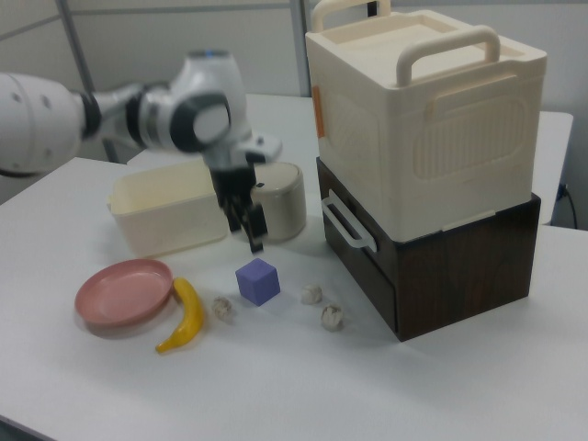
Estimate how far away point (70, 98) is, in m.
0.620
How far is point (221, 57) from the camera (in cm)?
81.1
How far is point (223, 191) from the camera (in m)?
0.919
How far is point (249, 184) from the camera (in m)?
0.924
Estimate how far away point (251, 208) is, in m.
0.909
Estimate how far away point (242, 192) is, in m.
0.921
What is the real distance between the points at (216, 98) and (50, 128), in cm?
26.5
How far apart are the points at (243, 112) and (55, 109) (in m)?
0.334
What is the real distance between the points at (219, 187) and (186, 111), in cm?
18.6
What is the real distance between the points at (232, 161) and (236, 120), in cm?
6.4
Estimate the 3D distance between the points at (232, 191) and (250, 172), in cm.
4.3
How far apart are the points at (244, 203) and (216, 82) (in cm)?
21.3
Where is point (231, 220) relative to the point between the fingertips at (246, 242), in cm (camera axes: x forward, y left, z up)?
1.8, 2.9, 3.8
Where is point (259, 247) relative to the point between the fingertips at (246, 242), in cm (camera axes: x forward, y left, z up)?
-5.2, -2.7, -0.7
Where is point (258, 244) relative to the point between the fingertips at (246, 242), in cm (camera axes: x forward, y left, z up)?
-5.5, -2.5, -0.3
